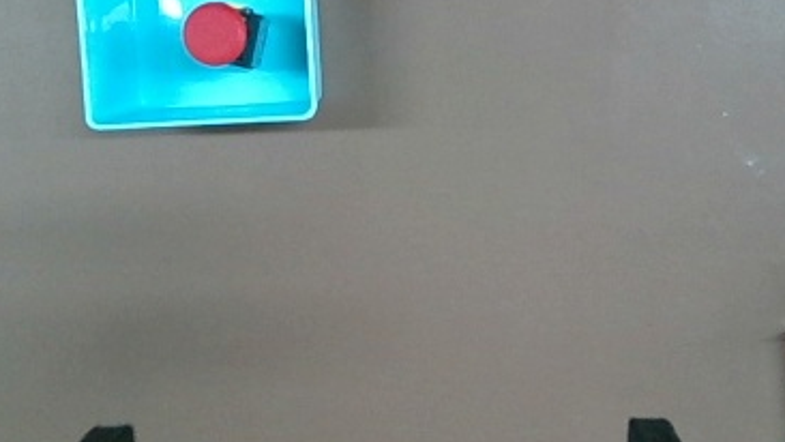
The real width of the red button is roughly 3.8 cm.
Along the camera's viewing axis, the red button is 49.8 cm out.
